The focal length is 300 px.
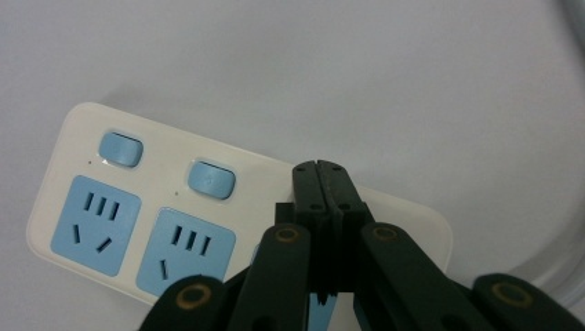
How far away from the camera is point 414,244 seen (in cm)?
6.7

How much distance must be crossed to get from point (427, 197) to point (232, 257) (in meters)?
0.09

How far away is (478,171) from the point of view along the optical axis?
13.5 cm

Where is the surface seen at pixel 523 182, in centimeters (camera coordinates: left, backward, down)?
(-10.3, -13.2, 0.8)

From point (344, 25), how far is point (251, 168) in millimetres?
89

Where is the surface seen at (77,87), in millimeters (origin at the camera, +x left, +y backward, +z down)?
(120, -166, -44)

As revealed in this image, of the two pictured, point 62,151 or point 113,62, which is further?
point 113,62

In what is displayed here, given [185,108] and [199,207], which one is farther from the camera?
[185,108]

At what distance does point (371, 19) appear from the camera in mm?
147

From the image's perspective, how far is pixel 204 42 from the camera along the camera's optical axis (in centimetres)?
15.8

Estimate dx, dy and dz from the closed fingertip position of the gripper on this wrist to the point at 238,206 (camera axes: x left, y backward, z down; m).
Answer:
(0.031, -0.002, 0.008)

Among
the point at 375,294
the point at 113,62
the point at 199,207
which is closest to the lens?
the point at 375,294

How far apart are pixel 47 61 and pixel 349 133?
0.17m

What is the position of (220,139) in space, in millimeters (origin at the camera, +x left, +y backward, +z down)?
(37, -152, -13)

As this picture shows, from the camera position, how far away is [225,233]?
0.379ft

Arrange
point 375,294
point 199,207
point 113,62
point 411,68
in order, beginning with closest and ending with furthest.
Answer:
point 375,294 → point 199,207 → point 411,68 → point 113,62

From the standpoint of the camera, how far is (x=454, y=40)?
0.463 ft

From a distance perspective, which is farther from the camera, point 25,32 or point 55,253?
point 25,32

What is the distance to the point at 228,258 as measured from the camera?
0.12 m

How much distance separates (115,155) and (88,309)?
0.292 ft

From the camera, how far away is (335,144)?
0.473 feet

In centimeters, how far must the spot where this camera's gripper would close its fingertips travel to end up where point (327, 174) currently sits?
1.9

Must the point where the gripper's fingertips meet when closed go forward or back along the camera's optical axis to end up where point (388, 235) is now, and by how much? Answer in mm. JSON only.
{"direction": "back", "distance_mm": 43}

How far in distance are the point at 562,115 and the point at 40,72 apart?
26.8 centimetres

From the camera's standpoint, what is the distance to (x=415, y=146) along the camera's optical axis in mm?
139

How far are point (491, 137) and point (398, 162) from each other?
0.04 metres

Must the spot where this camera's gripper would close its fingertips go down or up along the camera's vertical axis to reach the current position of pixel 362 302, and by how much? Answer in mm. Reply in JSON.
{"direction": "down", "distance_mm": 25}
